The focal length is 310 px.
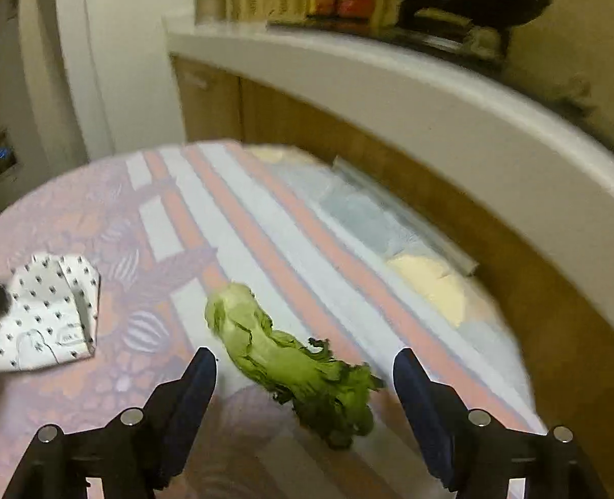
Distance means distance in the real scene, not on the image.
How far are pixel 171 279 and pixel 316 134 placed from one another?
0.589ft

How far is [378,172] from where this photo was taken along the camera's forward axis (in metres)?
0.225

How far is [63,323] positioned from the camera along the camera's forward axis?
0.134 meters

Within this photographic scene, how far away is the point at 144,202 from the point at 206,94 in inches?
14.09

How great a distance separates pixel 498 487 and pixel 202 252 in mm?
189

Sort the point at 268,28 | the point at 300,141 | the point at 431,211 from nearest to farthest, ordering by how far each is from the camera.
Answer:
the point at 431,211
the point at 300,141
the point at 268,28

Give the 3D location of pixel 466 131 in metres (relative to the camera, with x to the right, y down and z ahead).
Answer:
(0.082, -0.063, 0.140)

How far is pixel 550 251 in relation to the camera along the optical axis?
121 mm

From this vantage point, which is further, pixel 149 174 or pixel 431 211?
pixel 149 174

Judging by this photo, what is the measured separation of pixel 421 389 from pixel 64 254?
25.3 centimetres

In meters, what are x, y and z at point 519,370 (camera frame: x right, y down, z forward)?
(0.121, 0.065, 0.137)

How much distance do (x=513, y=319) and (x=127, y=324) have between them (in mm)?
234

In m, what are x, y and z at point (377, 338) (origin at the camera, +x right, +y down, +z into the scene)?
(0.035, 0.044, 0.149)

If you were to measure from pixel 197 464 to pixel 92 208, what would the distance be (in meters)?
0.229

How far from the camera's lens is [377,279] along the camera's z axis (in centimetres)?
17.3

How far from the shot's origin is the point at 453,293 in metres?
0.169

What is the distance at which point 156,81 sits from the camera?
61.4 cm

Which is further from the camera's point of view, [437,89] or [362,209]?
[362,209]

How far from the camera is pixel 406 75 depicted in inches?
6.17

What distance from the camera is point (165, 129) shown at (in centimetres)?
71.0

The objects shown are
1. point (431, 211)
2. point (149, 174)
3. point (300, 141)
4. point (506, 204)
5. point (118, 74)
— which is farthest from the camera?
point (118, 74)

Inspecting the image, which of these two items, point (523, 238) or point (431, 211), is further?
point (431, 211)

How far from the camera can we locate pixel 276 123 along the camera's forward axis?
32.9 centimetres
